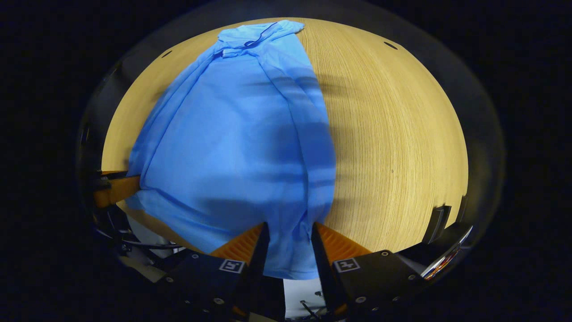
**Question:** Pixel (x=262, y=205) or pixel (x=259, y=256), which one's closer?
**Answer:** pixel (x=259, y=256)

**Question:** How far does the camera sit from the shirt at pixel (x=232, y=134)?
**Answer:** 13.9 cm

**Question:** What's the distance from my viewpoint to pixel (x=190, y=199)?
**Answer:** 13.0 cm

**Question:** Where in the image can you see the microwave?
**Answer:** not visible

